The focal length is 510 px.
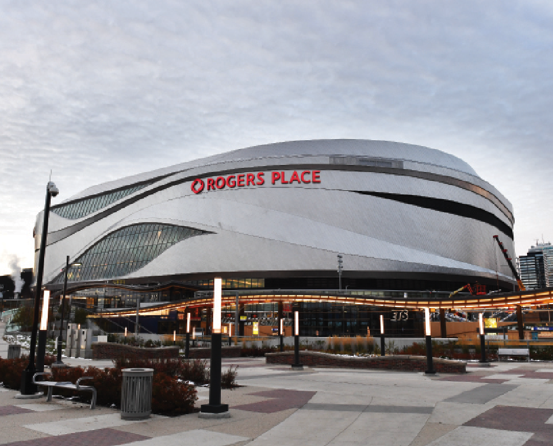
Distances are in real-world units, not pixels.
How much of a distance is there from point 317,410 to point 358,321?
2217 inches

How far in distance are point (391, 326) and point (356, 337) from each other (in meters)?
24.9

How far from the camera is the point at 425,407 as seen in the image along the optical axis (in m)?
13.9

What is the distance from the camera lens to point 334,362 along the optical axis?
31219 mm

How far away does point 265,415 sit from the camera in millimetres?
12766

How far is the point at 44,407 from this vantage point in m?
13.9

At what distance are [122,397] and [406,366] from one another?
63.3ft

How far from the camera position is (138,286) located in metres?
77.3

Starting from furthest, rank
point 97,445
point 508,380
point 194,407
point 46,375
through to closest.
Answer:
1. point 508,380
2. point 46,375
3. point 194,407
4. point 97,445

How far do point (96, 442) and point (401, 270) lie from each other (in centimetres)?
7287

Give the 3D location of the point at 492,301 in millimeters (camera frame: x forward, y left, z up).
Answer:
(46719, -19830, -7241)

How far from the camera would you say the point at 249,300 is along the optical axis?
61406mm

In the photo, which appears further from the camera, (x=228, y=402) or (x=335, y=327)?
(x=335, y=327)

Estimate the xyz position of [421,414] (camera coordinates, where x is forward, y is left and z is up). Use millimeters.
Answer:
(12906, -3672, -4851)

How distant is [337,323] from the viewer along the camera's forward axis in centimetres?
6919

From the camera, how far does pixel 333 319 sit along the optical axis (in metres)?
69.4

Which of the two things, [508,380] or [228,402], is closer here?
[228,402]

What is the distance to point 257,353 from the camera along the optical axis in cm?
4275

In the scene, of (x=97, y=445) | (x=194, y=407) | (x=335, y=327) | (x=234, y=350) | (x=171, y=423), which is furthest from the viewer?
(x=335, y=327)

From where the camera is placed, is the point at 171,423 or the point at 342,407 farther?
the point at 342,407

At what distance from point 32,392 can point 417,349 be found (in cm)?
2802

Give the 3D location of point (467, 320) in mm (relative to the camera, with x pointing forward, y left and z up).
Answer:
(68250, -25575, -13025)

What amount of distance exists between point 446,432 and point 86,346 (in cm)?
3314
